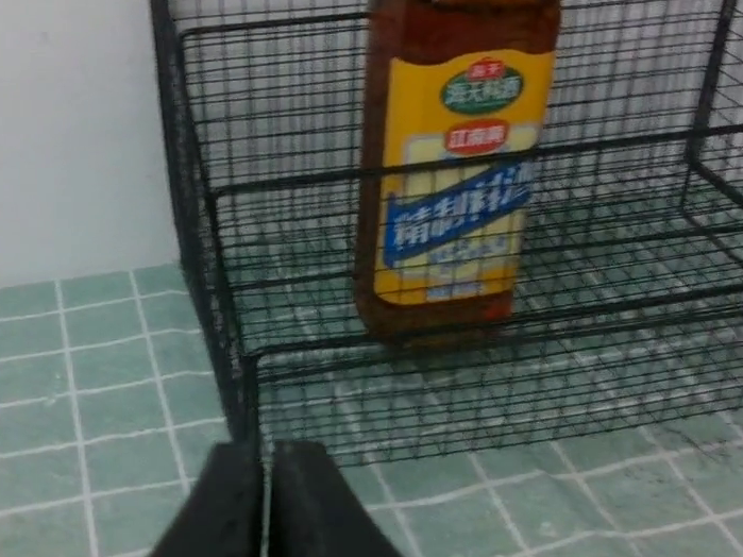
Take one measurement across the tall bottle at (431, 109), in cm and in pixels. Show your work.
Real span ≈ 8.0 cm
Edge pixels: (364, 105), (544, 116)
Apparent span = √((544 − 364)² + (116 − 105)²) = 180 px
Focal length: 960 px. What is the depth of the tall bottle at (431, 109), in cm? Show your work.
Distance = focal length × real span ÷ apparent span = 960 × 8.0 ÷ 180 = 42.7 cm
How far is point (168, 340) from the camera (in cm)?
57.2
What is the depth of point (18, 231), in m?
0.597
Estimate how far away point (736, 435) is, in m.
0.519
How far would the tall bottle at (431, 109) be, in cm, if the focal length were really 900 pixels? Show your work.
Distance = focal length × real span ÷ apparent span = 900 × 8.0 ÷ 180 = 40.0 cm
